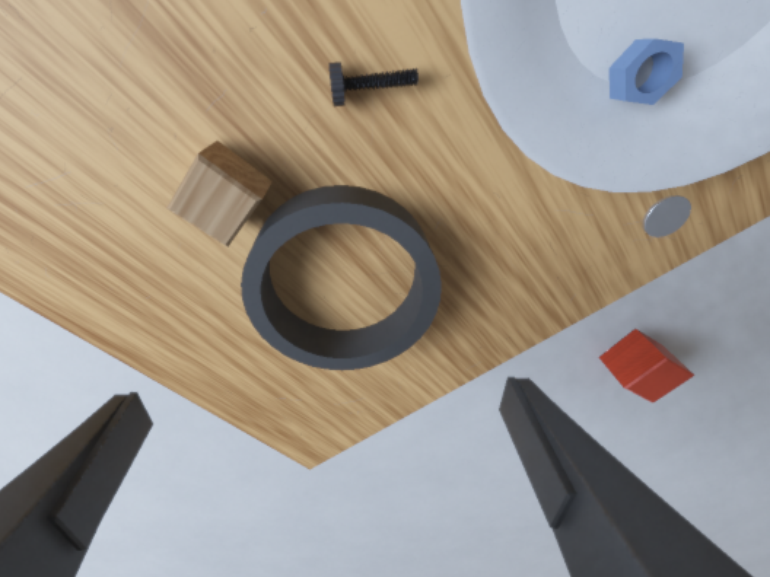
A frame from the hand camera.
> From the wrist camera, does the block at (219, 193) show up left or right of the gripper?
left
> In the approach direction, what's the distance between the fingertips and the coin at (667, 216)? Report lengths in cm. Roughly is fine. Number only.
10
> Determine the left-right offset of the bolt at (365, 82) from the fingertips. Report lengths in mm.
right 14
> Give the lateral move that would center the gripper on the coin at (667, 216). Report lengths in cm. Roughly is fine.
right 16
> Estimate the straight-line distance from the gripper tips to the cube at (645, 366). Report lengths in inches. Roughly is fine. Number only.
8
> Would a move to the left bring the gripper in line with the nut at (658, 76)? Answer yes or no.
No
